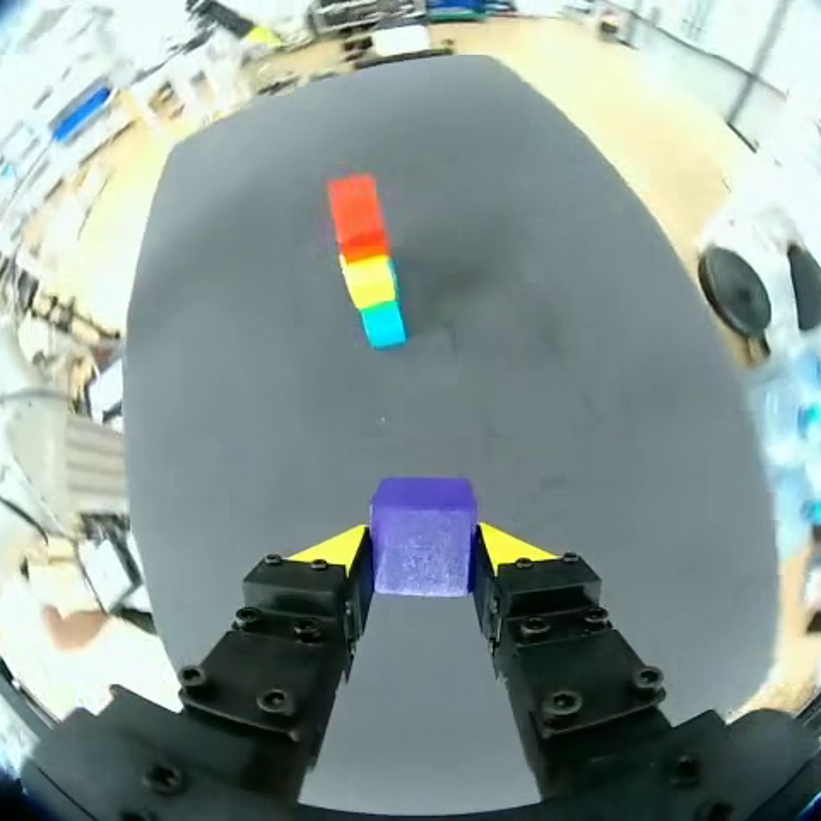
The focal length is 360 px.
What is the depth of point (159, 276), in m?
0.35
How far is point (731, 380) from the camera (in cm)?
29.2
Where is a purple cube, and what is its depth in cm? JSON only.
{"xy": [421, 513], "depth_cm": 9.0}
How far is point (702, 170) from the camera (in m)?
1.35
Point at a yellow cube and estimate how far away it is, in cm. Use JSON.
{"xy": [368, 277], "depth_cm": 23.2}
